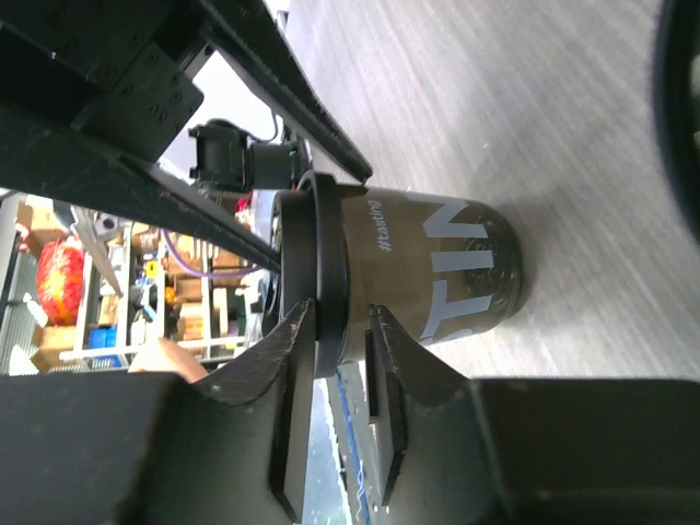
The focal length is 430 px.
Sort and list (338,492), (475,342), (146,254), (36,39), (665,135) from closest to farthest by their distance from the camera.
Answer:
(36,39) < (665,135) < (475,342) < (338,492) < (146,254)

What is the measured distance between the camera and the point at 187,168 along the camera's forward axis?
48.7 cm

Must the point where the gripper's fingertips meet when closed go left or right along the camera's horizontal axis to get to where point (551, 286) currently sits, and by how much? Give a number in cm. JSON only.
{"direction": "right", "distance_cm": 8.8}

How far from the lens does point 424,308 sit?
0.551 ft

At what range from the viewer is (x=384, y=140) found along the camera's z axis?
1.101 feet

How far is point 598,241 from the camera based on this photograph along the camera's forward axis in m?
0.159

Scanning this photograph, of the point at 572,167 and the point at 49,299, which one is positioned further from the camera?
the point at 49,299

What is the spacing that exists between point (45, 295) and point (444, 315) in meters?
4.056

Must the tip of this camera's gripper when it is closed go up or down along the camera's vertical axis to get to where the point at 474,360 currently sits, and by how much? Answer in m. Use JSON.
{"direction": "down", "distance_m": 0.036}

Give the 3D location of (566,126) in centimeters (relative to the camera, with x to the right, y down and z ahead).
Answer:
(8.6, -5.5, 17.1)

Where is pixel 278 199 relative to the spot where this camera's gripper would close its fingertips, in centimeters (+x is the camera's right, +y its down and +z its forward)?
(-2.6, -4.2, 1.7)

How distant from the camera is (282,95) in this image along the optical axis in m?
0.149

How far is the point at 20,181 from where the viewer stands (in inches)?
4.54

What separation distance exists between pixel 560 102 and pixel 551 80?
0.011 metres

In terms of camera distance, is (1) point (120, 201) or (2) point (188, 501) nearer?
(2) point (188, 501)

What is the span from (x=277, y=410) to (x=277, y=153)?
52.4 cm

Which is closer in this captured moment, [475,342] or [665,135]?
[665,135]

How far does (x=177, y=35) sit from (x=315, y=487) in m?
0.549

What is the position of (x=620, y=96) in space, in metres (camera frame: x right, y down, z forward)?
(0.094, -0.058, 0.148)

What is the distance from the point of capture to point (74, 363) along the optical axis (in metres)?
3.218

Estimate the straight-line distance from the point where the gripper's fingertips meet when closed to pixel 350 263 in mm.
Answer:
18

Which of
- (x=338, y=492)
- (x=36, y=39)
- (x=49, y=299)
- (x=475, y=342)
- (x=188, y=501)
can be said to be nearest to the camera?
(x=188, y=501)

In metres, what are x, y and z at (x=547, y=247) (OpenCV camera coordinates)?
(0.084, -0.006, 0.183)

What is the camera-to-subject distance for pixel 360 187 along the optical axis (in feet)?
0.576

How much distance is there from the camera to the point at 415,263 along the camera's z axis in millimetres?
164

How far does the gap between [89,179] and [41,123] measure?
0.020m

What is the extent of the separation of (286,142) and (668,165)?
52.4 centimetres
